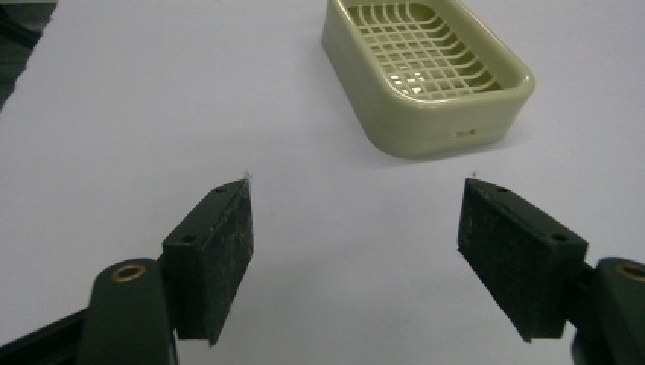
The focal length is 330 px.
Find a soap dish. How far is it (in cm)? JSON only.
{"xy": [426, 72], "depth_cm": 18.3}
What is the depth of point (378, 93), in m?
0.156
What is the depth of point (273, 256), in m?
0.134
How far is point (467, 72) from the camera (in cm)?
19.1
